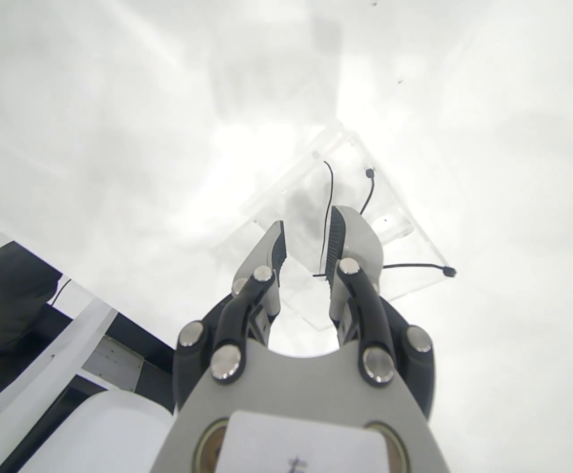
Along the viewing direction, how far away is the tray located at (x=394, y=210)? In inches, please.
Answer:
5.4 inches.
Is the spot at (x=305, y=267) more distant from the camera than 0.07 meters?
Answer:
Yes.
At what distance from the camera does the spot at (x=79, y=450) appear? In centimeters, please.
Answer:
21.5 centimeters.
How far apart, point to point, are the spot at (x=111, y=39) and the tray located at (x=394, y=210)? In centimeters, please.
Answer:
18.7 centimeters.
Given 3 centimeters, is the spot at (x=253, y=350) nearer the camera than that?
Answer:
No.
